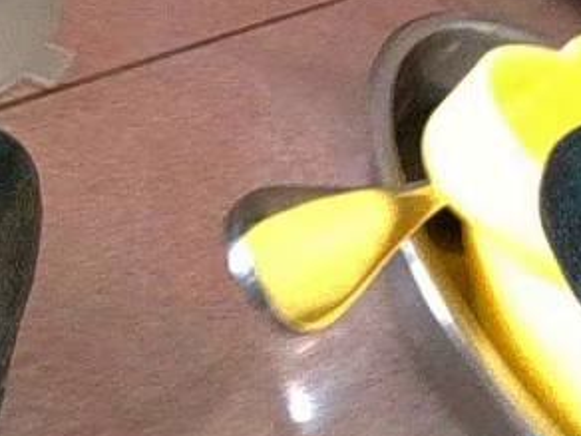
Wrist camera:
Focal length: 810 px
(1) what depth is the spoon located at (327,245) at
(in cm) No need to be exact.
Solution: 14
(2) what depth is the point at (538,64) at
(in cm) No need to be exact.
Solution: 17
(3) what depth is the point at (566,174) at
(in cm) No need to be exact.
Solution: 10
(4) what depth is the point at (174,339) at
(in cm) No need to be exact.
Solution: 15
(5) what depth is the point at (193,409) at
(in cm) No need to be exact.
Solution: 15
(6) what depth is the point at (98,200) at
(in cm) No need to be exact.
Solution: 16
